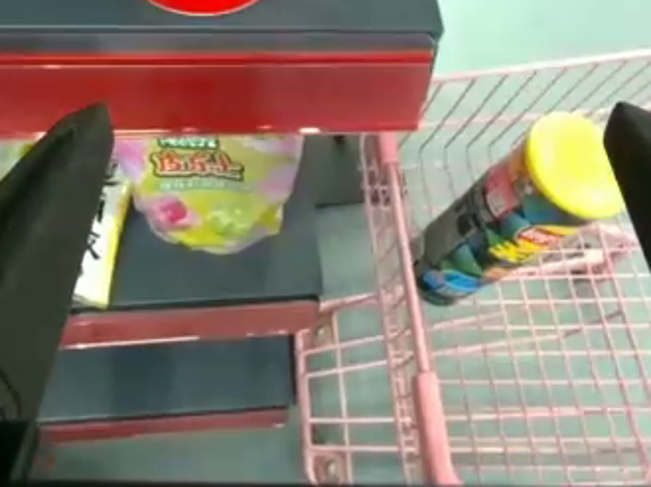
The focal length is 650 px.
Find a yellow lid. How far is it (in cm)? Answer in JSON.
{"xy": [569, 164], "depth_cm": 38.9}
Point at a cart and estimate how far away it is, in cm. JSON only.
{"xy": [519, 387], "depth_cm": 106.3}
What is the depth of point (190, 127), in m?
0.278
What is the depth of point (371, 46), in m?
0.268
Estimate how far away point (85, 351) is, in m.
0.975
